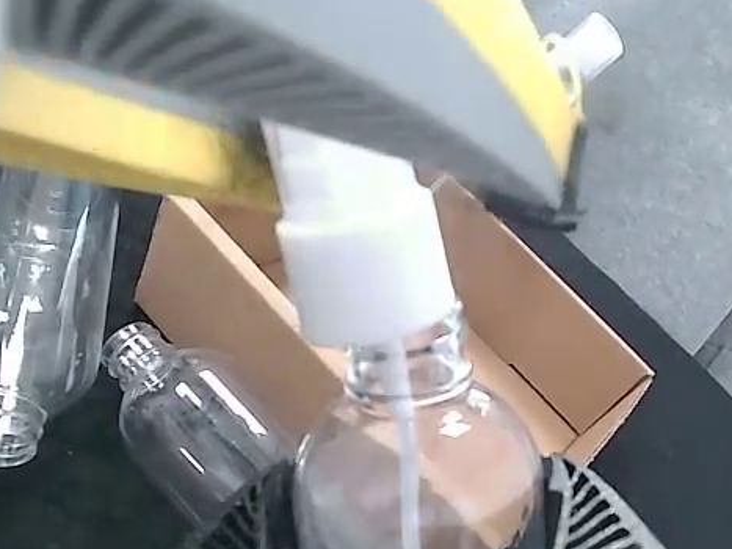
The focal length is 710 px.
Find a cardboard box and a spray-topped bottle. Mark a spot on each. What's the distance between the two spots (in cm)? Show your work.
Cardboard box: at (543, 352), depth ≈ 33.5 cm
Spray-topped bottle: at (417, 496), depth ≈ 10.7 cm
Difference across the image ≈ 5.8 cm
Depth difference = 33.5 - 10.7 = 22.8 cm
Distance = √(difference across the image² + depth difference²) = √(5.8² + 22.8²) = 23.5 cm
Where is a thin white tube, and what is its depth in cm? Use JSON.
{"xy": [403, 410], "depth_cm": 10.8}
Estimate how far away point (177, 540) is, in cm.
20.8
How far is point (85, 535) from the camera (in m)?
0.20
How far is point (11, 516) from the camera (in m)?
0.19
